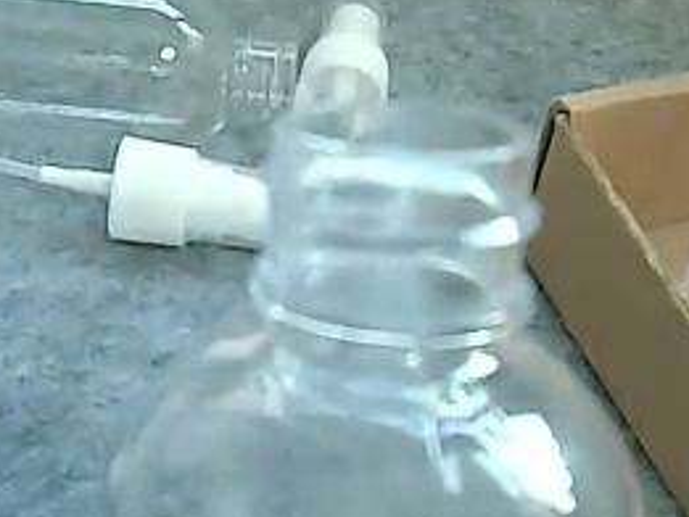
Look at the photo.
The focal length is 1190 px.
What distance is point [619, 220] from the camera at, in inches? Roughly 9.1 in from the viewpoint.
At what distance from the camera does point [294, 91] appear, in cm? It's 31.6 cm away.
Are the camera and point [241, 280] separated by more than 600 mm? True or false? False
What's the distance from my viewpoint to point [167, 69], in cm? I'd say 31.9 cm.
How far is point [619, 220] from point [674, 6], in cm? Approximately 15.3 cm.
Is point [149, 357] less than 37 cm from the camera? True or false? True
